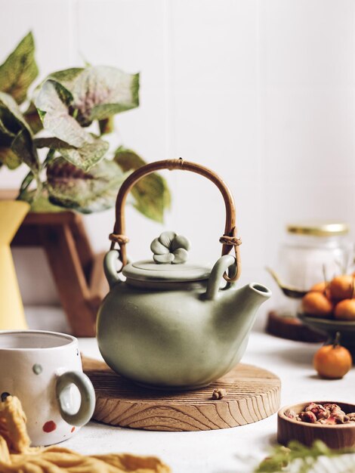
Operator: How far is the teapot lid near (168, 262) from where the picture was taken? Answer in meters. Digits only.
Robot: 1.064
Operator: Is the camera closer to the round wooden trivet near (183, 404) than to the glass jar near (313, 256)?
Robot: yes
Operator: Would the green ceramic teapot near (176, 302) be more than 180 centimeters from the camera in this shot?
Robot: no
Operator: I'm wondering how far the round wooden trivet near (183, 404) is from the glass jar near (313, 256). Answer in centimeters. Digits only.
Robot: 47.0
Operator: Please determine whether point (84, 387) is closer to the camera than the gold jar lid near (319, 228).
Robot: yes
